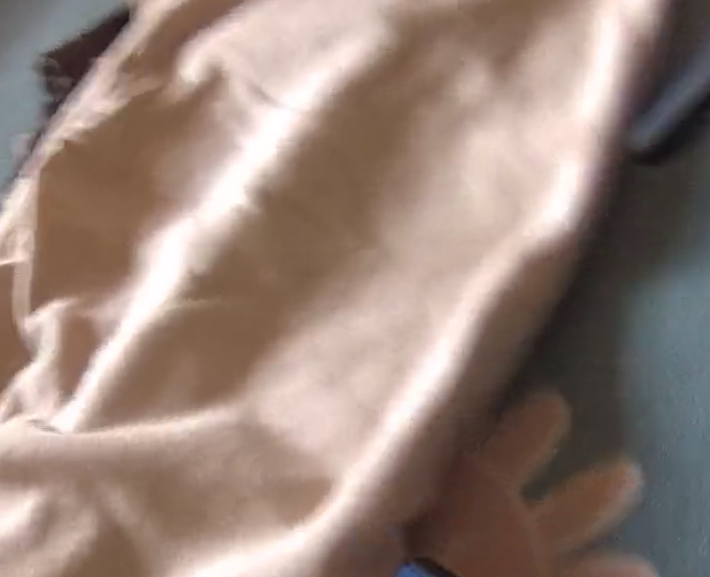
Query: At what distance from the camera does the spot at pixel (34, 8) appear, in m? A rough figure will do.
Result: 0.52 meters
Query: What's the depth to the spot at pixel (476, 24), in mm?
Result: 257 millimeters
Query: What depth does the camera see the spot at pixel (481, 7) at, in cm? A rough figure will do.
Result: 26 centimeters
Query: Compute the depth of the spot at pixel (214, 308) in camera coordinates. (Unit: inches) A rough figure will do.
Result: 9 inches
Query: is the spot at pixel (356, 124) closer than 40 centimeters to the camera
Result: yes
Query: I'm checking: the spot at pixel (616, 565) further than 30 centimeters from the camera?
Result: no
